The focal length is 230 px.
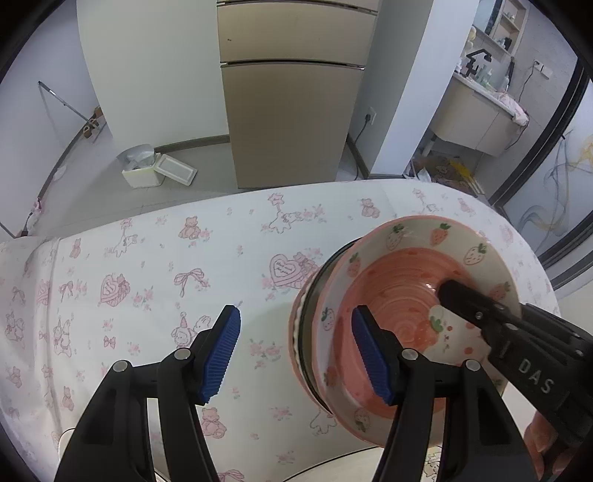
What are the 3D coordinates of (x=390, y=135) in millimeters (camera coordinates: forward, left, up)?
(1011, -493, 599)

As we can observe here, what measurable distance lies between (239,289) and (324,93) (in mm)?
833

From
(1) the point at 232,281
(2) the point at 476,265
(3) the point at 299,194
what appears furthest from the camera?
(3) the point at 299,194

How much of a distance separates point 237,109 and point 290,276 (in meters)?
0.802

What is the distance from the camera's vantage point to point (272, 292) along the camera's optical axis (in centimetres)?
20.1

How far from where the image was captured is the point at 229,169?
50.26 inches

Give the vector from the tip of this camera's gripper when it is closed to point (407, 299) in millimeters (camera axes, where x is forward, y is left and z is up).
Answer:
(10, -77, 1)

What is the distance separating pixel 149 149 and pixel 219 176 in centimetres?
47.1

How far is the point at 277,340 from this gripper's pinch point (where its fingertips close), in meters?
0.067

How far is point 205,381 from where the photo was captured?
65 mm

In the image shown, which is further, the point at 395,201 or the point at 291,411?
the point at 395,201

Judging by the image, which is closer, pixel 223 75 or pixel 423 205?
pixel 423 205

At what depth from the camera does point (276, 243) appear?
225 mm

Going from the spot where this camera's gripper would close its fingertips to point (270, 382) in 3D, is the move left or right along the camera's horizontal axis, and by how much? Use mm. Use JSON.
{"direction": "left", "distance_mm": 21}

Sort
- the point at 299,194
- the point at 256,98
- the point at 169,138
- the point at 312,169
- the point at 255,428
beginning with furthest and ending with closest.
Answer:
the point at 169,138, the point at 312,169, the point at 256,98, the point at 299,194, the point at 255,428

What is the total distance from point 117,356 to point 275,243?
7.93 inches

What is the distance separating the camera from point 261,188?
118.2cm

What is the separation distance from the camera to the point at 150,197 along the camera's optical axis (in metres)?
1.149

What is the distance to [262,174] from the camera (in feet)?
3.549

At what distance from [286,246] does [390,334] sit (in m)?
0.152

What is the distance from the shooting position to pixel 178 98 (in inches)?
40.08

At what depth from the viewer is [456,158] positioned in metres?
1.631

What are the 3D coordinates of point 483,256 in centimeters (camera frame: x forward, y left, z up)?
(10.4, -11.4, -0.4)

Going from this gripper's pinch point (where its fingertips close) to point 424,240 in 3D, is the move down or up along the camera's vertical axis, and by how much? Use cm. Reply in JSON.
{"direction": "up", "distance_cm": 4.0}

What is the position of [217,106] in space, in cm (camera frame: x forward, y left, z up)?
(114.5, 48.9, 89.0)

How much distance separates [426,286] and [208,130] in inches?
61.95

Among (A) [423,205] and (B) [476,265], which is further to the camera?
(A) [423,205]
